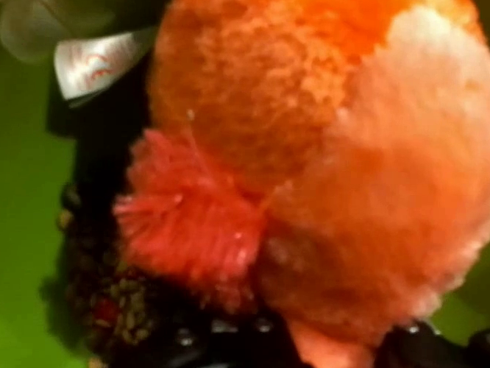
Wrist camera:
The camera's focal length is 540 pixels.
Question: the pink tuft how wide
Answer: 32 millimetres.

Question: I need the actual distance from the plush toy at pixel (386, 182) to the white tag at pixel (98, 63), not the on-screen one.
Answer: 78 millimetres.

